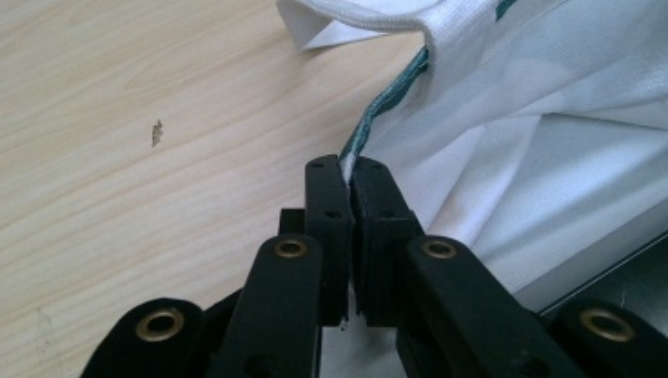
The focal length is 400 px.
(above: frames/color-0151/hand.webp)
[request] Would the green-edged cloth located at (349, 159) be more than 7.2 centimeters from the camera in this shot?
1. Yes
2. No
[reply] 1. Yes
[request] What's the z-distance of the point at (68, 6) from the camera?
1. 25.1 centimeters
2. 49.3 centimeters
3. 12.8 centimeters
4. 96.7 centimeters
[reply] 1. 25.1 centimeters
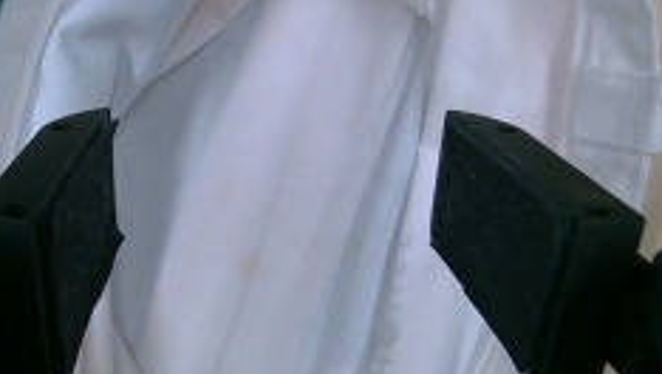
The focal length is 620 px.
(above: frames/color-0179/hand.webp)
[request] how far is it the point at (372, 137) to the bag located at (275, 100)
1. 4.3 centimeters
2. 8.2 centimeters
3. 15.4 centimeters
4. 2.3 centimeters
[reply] 1. 4.3 centimeters
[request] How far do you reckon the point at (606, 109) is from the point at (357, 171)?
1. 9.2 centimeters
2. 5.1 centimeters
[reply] 1. 9.2 centimeters
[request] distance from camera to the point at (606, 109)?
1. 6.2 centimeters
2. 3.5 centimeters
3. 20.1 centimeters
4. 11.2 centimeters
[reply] 3. 20.1 centimeters
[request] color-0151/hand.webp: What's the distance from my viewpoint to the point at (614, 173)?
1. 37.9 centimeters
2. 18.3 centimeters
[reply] 2. 18.3 centimeters
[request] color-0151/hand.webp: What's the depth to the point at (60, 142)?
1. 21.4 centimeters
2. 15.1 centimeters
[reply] 1. 21.4 centimeters
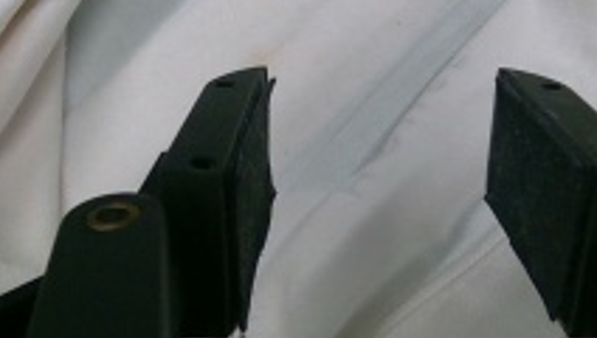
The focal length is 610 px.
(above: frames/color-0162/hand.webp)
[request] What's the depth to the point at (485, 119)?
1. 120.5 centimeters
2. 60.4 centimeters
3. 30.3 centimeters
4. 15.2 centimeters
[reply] 4. 15.2 centimeters
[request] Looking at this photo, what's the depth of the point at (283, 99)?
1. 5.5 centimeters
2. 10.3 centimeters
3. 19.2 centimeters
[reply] 3. 19.2 centimeters
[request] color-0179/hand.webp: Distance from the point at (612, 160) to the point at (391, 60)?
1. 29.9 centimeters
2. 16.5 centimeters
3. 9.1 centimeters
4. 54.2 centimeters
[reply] 3. 9.1 centimeters
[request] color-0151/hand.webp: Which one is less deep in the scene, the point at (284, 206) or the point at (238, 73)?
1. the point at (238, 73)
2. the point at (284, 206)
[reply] 2. the point at (284, 206)
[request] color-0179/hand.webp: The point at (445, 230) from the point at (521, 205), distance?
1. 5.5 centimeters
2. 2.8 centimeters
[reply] 2. 2.8 centimeters
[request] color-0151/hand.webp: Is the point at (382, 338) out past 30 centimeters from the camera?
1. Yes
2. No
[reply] 2. No
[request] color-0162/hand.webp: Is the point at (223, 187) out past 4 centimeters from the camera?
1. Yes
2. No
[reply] 1. Yes
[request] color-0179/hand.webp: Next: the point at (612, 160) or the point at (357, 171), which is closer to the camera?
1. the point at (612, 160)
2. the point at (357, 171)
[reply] 1. the point at (612, 160)
